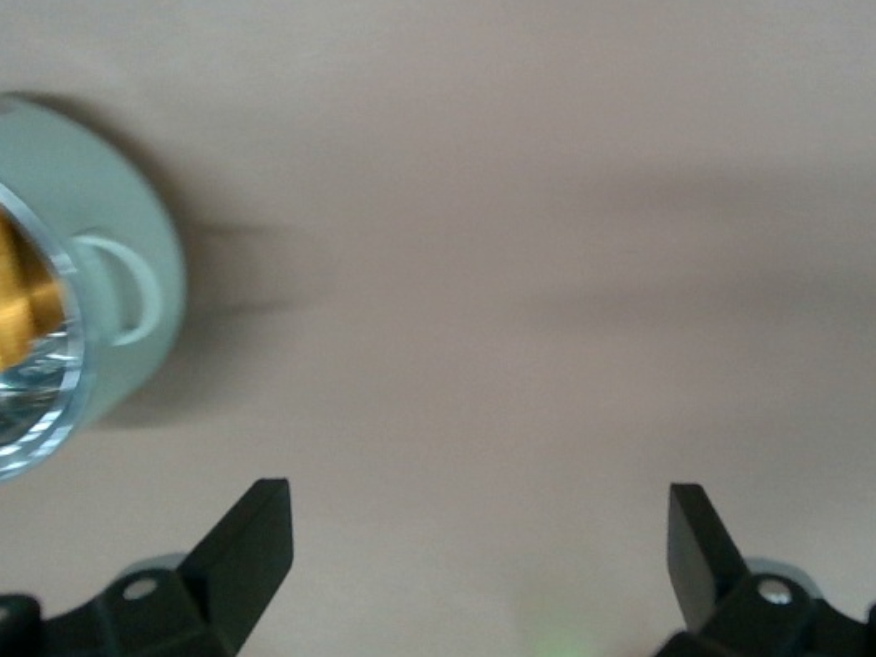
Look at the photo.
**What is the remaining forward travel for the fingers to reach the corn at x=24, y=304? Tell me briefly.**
Around 0.277 metres to go.

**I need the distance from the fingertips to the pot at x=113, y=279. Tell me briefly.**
Looks like 0.349 metres.

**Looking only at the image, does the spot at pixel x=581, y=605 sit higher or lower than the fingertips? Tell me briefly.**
The spot at pixel x=581, y=605 is lower in the image.

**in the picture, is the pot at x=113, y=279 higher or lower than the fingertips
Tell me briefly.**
The pot at x=113, y=279 is higher in the picture.

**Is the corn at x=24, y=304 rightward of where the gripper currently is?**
No.

